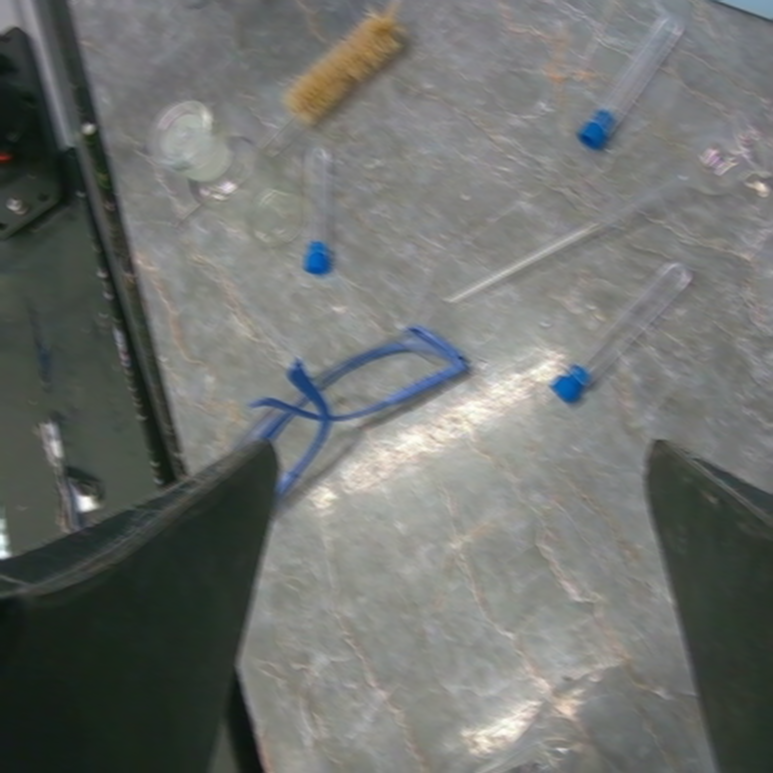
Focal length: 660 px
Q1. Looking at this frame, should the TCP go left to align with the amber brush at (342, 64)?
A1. Yes

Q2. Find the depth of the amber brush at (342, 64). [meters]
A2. Estimated at 0.407 metres.

